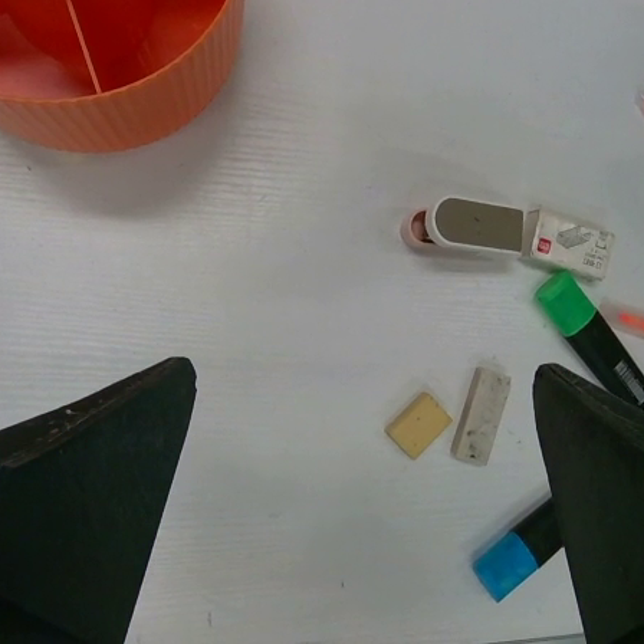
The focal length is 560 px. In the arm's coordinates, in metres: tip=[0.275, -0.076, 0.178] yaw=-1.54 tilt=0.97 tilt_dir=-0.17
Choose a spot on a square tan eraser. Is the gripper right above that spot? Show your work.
Square tan eraser: pixel (419, 424)
Going straight down, the gripper lands at: (285, 355)
Error right in the picture ~ 0.073 m
Error up in the picture ~ -0.037 m
Picture right, in the arm's axes = (cos(yaw), sin(yaw)) = (cos(-1.54), sin(-1.54)) = (0.031, -1.000)
Picture up, in the arm's axes = (-sin(yaw), cos(yaw)) = (1.000, 0.031)
Move = error right * picture right + error up * picture up = 0.073 * (0.031, -1.000) + (-0.037) * (1.000, 0.031) = (-0.035, -0.074) m
New position = tip + move = (0.275, -0.076) + (-0.035, -0.074) = (0.240, -0.150) m
Length of the move = sqrt((-0.035)**2 + (-0.074)**2) = 0.082 m
Lined up (within 0.02 m)? 0.082 >= 0.02, so no
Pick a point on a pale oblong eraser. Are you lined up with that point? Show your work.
Pale oblong eraser: pixel (482, 413)
Going straight down, the gripper lands at: (285, 355)
Error right in the picture ~ 0.111 m
Error up in the picture ~ -0.032 m
Picture right, in the arm's axes = (cos(yaw), sin(yaw)) = (cos(-1.54), sin(-1.54)) = (0.031, -1.000)
Picture up, in the arm's axes = (-sin(yaw), cos(yaw)) = (1.000, 0.031)
Move = error right * picture right + error up * picture up = 0.111 * (0.031, -1.000) + (-0.032) * (1.000, 0.031) = (-0.029, -0.112) m
New position = tip + move = (0.275, -0.076) + (-0.029, -0.112) = (0.246, -0.188) m
Length of the move = sqrt((-0.029)**2 + (-0.112)**2) = 0.116 m
Lined up (within 0.02 m)? 0.116 >= 0.02, so no
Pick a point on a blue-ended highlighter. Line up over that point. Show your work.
Blue-ended highlighter: pixel (515, 562)
Going straight down, the gripper lands at: (285, 355)
Error right in the picture ~ 0.131 m
Error up in the picture ~ -0.118 m
Picture right, in the arm's axes = (cos(yaw), sin(yaw)) = (cos(-1.54), sin(-1.54)) = (0.031, -1.000)
Picture up, in the arm's axes = (-sin(yaw), cos(yaw)) = (1.000, 0.031)
Move = error right * picture right + error up * picture up = 0.131 * (0.031, -1.000) + (-0.118) * (1.000, 0.031) = (-0.114, -0.135) m
New position = tip + move = (0.275, -0.076) + (-0.114, -0.135) = (0.161, -0.211) m
Length of the move = sqrt((-0.114)**2 + (-0.135)**2) = 0.177 m
Already lined up (within 0.02 m)? 0.177 >= 0.02, so no
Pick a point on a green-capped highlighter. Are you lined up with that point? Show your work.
Green-capped highlighter: pixel (591, 338)
Going straight down, the gripper lands at: (285, 355)
Error right in the picture ~ 0.180 m
Error up in the picture ~ 0.011 m
Picture right, in the arm's axes = (cos(yaw), sin(yaw)) = (cos(-1.54), sin(-1.54)) = (0.031, -1.000)
Picture up, in the arm's axes = (-sin(yaw), cos(yaw)) = (1.000, 0.031)
Move = error right * picture right + error up * picture up = 0.180 * (0.031, -1.000) + 0.011 * (1.000, 0.031) = (0.017, -0.180) m
New position = tip + move = (0.275, -0.076) + (0.017, -0.180) = (0.292, -0.256) m
Length of the move = sqrt(0.017**2 + (-0.180)**2) = 0.181 m
Lined up (within 0.02 m)? 0.181 >= 0.02, so no
